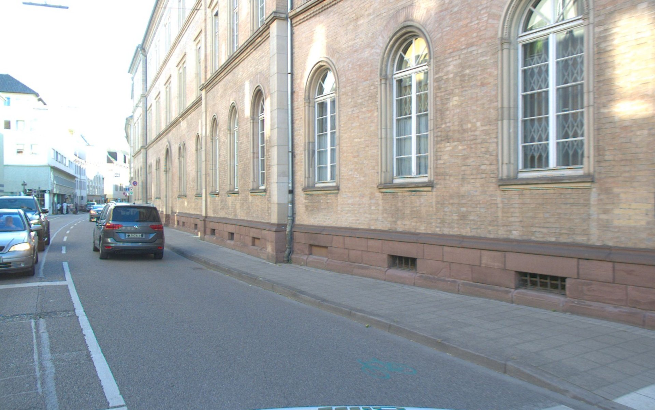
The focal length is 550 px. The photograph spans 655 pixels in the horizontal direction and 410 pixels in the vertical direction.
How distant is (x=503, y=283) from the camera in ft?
27.5

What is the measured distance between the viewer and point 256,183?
16.2 metres

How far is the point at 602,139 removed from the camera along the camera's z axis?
7.13m

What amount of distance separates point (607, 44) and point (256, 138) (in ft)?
35.6

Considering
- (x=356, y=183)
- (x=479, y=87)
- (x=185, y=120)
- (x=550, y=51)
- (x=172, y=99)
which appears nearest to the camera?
(x=550, y=51)

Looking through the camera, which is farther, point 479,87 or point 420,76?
point 420,76

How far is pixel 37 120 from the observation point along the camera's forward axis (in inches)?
2907

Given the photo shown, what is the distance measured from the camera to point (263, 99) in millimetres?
16078

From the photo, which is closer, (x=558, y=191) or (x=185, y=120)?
(x=558, y=191)

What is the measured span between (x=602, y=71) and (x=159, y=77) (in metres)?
35.7

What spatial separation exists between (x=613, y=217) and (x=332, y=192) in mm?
6535

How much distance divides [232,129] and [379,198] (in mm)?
9309

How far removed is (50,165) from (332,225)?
73.6m

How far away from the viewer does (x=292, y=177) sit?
13846 mm

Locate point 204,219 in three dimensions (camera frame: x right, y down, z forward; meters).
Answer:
(-5.14, 0.70, 22.03)

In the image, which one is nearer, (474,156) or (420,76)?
(474,156)

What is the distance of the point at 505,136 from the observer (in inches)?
333

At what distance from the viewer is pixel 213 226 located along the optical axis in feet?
69.2

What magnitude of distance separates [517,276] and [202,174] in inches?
747

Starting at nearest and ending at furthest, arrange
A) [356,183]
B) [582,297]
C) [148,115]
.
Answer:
[582,297]
[356,183]
[148,115]

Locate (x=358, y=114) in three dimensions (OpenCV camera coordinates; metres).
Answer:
(0.53, -1.76, 11.61)

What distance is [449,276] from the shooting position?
9.27 metres

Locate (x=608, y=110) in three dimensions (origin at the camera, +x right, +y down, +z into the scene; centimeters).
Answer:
(353, -111, 706)
